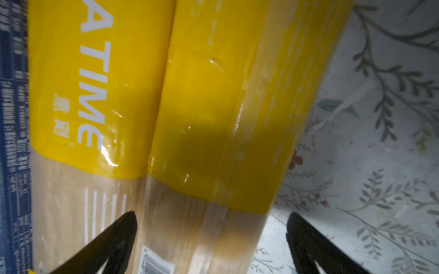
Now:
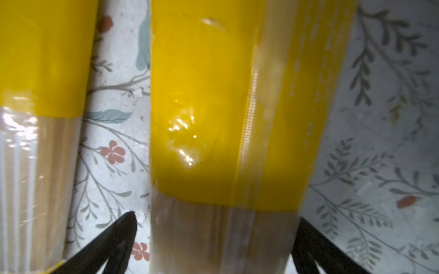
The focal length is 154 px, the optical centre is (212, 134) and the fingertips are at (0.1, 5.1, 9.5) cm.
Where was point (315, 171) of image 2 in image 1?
[350, 199]
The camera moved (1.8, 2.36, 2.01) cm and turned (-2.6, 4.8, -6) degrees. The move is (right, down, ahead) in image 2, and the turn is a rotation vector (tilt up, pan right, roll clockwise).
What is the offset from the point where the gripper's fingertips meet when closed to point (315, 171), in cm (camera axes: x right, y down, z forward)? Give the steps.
In image 1: (350, 199)
Lens distortion: small
Without the rotation = (350, 199) rotated by (2.6, -4.8, 6) degrees = (320, 199)
Parallax in y = 199 - 171 = 28 px
Pixels from centre = 199 - 134 = 65 px
Depth = (focal length * move down - pixels from centre * move ahead) / parallax = (154 * 2.36 - 65 * 2.01) / 28 = (363.44 - 130.65) / 28 = 232.79 / 28 = 8.3 cm
Right of the camera = (x - centre x) * depth / focal length = (315 - 212) * 8.3 / 154 = 5.6 cm
Down from the camera = (y - centre y) * depth / focal length = (171 - 134) * 8.3 / 154 = 2.0 cm
From the fingertips = (right, down, depth) - fingertips = (5.6, 2.0, 8.3) - (0.1, 5.1, 9.5) = (5.5, -3.1, -1.2) cm
Between the fingers? no
